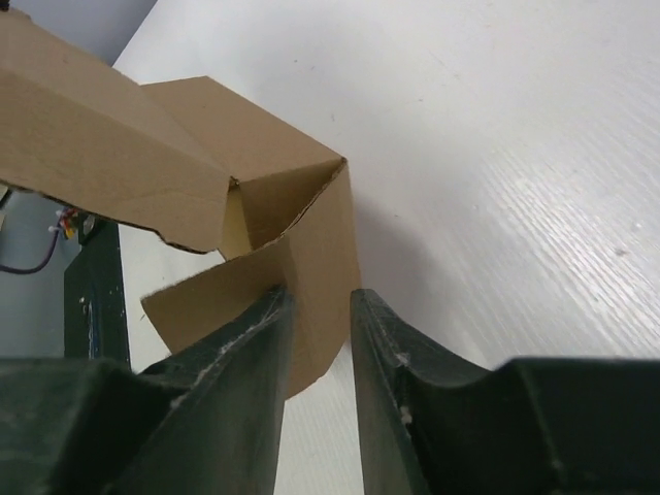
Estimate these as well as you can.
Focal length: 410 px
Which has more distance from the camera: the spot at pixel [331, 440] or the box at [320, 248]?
the spot at pixel [331, 440]

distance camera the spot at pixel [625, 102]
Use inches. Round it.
~8 in

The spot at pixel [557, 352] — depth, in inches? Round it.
~7 in

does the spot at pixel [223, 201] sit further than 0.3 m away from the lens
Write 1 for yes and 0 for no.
0

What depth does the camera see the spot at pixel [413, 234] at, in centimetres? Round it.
~24 cm

